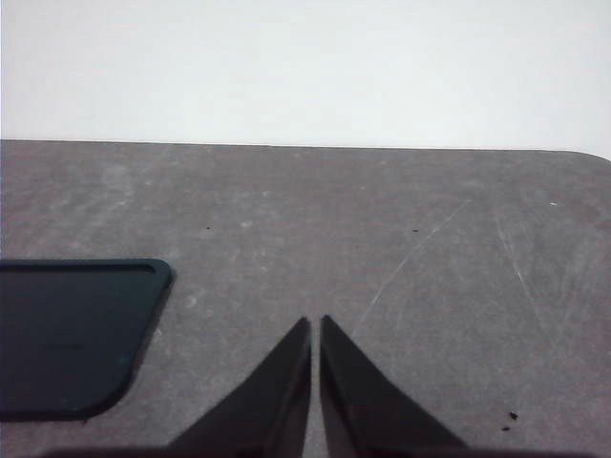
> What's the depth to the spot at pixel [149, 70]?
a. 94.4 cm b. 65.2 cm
b
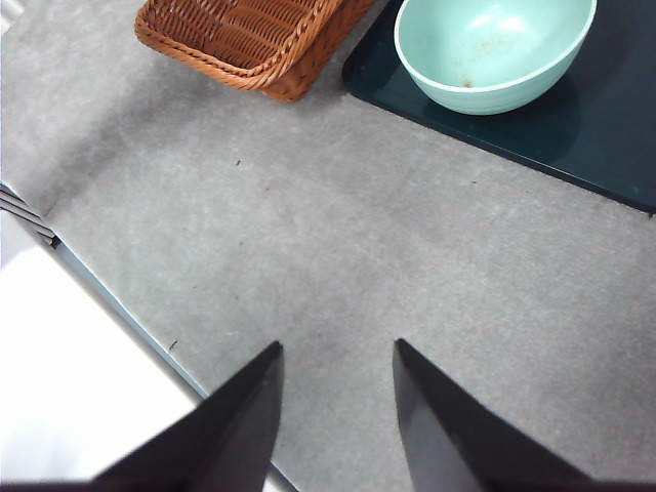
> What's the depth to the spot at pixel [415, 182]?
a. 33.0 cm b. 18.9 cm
a
